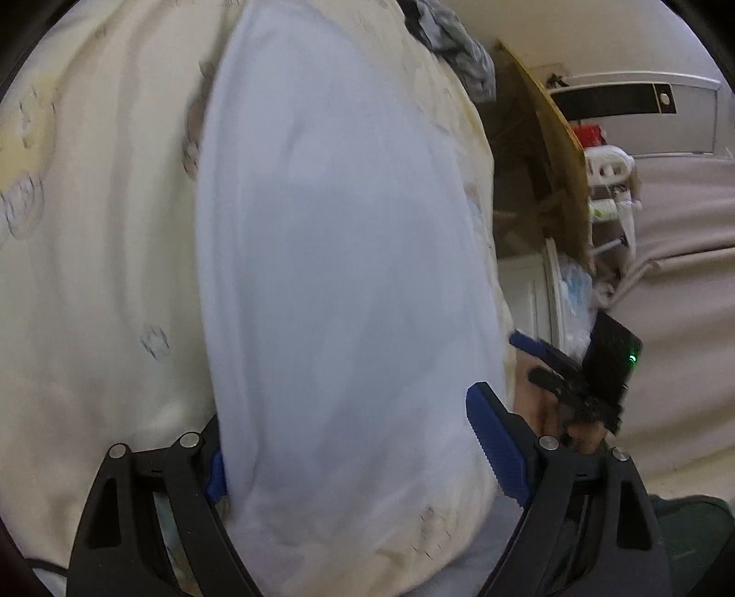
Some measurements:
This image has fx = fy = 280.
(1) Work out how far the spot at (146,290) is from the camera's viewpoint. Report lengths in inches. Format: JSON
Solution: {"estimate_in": 3.2}
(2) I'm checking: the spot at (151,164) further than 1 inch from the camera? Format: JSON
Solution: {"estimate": true}
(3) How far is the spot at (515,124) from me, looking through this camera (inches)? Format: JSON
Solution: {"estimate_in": 37.4}
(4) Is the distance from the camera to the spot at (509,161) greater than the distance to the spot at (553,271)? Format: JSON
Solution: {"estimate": true}
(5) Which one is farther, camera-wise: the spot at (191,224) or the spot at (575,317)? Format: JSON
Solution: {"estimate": "spot at (575,317)"}
